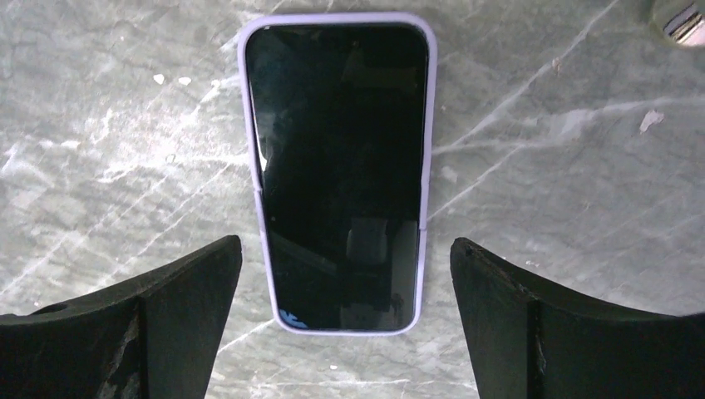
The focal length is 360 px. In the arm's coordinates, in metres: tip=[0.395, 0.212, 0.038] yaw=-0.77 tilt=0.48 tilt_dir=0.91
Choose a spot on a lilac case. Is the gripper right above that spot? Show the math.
Lilac case: pixel (339, 166)
Going straight down, the gripper lands at: (348, 223)
Error right in the picture: about -0.004 m
Error up in the picture: about 0.027 m
Picture right, in the arm's axes = (cos(yaw), sin(yaw)) = (cos(-0.77), sin(-0.77)) = (0.718, -0.696)
Picture up, in the arm's axes = (-sin(yaw), cos(yaw)) = (0.696, 0.718)
Move = error right * picture right + error up * picture up = -0.004 * (0.718, -0.696) + 0.027 * (0.696, 0.718) = (0.016, 0.022) m
Target = tip + move = (0.395, 0.212) + (0.016, 0.022) = (0.411, 0.234) m
Length of the move = sqrt(0.016^2 + 0.022^2) = 0.027 m
Lined up (within 0.02 m)? 0.027 >= 0.02, so no
